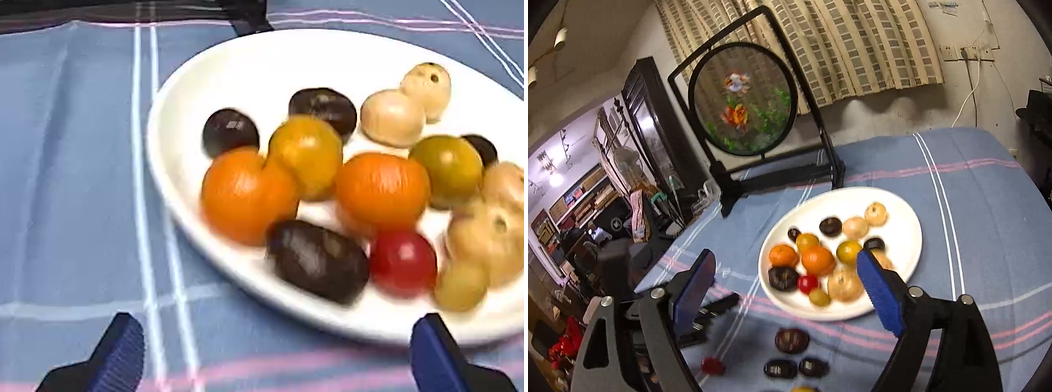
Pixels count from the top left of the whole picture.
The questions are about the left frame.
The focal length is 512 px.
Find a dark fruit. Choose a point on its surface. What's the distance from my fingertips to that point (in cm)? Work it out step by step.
Where the fingertips would meet: pixel (274, 321), depth ≈ 13.1 cm
Dark fruit: pixel (319, 260), depth ≈ 19.6 cm
Ahead = object depth − fingertip depth = 19.6 − 13.1 = 6.5 cm
Right of the fingertips ≈ 1.7 cm
Down from the fingertips ≈ -0.7 cm
Total distance = √(ahead² + right² + down²) = √(6.5² + 1.7² + (-0.7)²) = 6.8 cm
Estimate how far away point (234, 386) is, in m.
0.188
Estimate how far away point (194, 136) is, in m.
0.276
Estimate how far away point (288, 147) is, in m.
0.250
